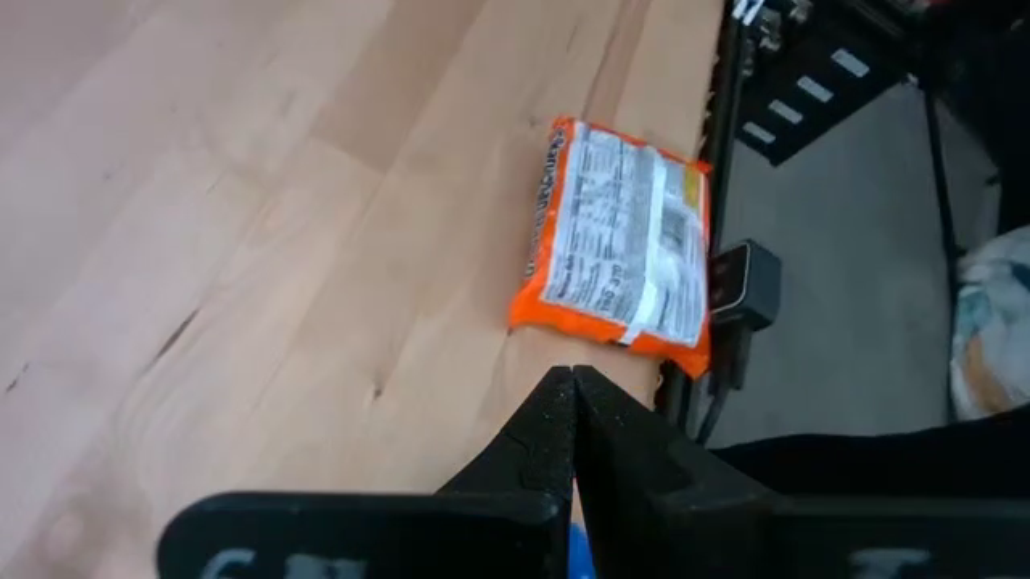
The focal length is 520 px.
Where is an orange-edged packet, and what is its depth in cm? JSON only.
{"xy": [617, 272], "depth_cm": 29.2}
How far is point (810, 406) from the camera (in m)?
1.560
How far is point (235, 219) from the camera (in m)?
0.254
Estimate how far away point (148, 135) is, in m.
0.251
